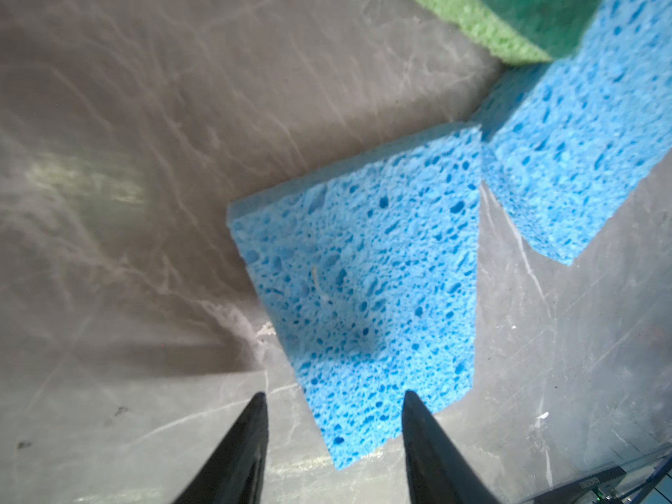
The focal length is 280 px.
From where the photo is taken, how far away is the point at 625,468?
0.415 m

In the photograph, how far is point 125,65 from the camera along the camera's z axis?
0.061 metres

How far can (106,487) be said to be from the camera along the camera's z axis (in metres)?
0.106

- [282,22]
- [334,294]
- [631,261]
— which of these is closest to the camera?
[282,22]

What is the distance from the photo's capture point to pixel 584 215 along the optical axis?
0.367ft

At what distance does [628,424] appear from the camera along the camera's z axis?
0.329m

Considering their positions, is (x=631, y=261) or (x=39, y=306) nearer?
(x=39, y=306)

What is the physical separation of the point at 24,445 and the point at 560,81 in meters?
0.192

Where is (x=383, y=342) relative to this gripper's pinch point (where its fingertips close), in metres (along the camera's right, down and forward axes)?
(0.018, -0.018, 0.010)

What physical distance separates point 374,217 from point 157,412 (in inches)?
3.88

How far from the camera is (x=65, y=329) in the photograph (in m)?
0.079

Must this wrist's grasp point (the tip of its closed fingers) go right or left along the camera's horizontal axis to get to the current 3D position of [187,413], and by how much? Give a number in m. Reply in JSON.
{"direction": "left", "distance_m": 0.054}

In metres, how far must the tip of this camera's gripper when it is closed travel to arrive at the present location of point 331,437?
0.031

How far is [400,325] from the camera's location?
10.4cm

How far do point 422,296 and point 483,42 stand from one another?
0.248ft

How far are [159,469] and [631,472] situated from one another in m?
0.658

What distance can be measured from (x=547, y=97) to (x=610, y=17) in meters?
0.024

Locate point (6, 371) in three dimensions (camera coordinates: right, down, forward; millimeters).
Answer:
(-91, 31, 78)

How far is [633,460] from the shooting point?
0.420 metres

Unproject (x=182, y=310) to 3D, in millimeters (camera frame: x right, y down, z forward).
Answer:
(-48, 17, 88)

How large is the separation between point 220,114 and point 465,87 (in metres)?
0.075

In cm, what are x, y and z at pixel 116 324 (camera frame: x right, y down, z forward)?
(-6.4, 2.0, 8.3)

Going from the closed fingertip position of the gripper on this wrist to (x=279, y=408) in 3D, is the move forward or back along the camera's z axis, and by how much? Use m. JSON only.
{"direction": "forward", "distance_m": 0.026}

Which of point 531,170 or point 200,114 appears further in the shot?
point 531,170

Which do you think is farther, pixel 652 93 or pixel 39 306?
pixel 652 93

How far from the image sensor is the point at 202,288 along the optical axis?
0.087 m

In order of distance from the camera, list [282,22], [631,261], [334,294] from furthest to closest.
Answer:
[631,261] → [334,294] → [282,22]
